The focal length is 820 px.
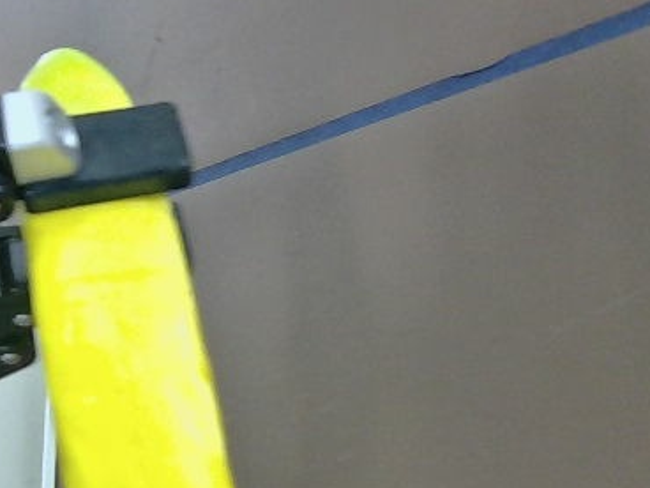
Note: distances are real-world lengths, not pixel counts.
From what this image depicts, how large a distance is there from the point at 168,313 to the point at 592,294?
0.622ft

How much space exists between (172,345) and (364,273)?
197 mm

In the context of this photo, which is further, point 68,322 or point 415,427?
point 415,427

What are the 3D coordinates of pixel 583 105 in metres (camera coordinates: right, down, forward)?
(0.107, -0.058, 0.355)

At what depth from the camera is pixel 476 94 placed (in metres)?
0.387

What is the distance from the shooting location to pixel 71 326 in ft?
0.694

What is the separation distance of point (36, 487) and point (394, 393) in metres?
0.281

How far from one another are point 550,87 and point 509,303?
9.5cm

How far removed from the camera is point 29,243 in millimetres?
222

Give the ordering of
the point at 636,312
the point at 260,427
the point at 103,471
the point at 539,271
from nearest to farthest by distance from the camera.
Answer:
the point at 103,471 → the point at 636,312 → the point at 539,271 → the point at 260,427

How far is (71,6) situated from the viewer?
2.012 feet

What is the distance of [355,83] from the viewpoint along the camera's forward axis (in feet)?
1.411

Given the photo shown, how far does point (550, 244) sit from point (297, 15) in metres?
0.204

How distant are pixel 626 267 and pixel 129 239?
20.3 cm

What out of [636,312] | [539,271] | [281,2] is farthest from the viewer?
[281,2]

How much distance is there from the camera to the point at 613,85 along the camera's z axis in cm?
34.9

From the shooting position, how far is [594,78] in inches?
13.94

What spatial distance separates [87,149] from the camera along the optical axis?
22.3 centimetres

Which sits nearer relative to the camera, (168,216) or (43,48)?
(168,216)

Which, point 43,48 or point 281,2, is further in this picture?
point 43,48

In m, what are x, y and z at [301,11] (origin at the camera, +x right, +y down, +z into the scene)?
(-0.014, -0.131, 0.464)

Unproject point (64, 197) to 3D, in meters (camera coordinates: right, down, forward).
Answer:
(-0.072, -0.013, 0.219)

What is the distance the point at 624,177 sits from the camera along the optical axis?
1.110 feet
